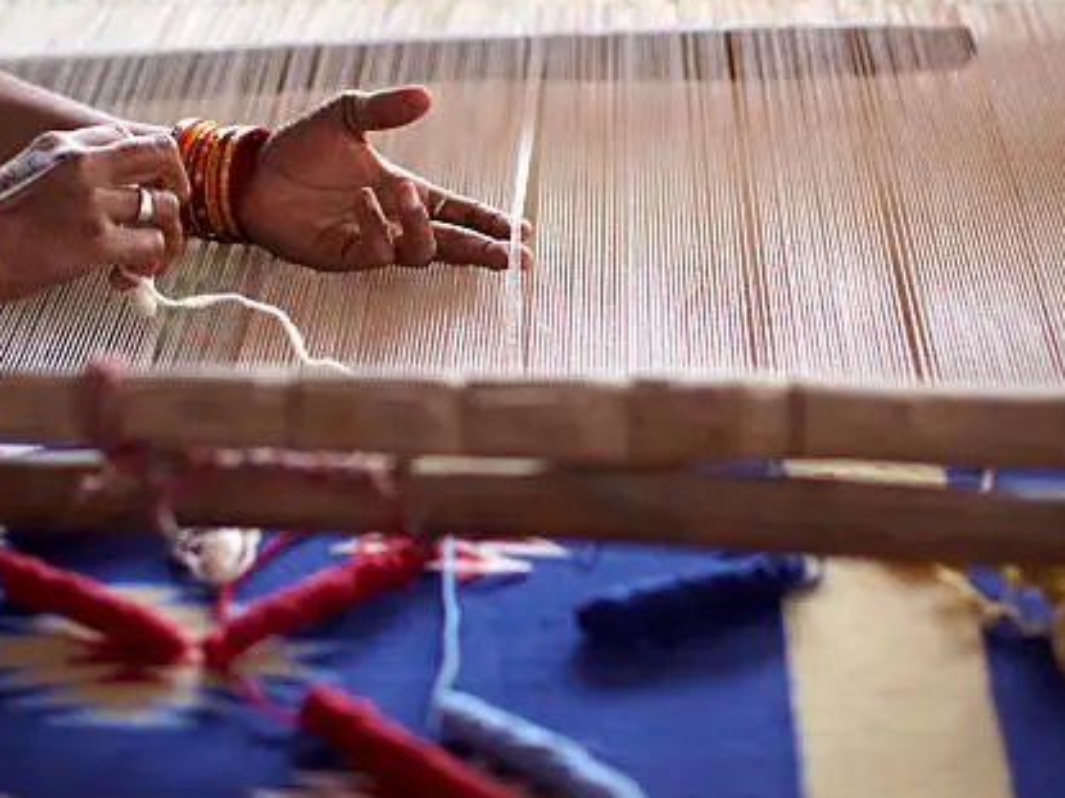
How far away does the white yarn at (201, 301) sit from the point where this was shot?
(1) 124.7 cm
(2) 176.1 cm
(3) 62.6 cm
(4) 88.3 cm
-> 2
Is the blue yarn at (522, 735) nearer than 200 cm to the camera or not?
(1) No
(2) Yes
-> 2
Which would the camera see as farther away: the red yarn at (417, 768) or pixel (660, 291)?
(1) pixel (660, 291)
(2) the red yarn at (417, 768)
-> 1
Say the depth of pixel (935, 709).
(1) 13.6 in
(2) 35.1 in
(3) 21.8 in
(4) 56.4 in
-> 4
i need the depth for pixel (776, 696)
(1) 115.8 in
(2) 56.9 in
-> 2
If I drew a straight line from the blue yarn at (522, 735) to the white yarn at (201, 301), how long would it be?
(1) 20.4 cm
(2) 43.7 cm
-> 2
